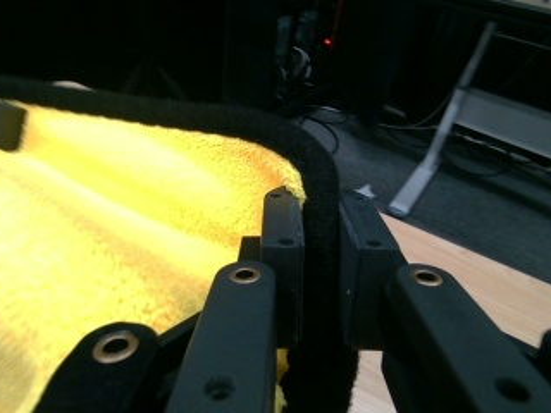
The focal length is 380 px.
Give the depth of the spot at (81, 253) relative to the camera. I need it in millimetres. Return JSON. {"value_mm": 121}
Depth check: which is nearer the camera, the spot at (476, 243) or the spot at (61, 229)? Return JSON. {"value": "spot at (61, 229)"}
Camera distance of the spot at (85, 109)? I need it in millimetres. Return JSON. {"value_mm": 156}
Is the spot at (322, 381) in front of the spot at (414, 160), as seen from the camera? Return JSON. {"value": true}
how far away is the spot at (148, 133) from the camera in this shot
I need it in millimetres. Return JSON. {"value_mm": 141}
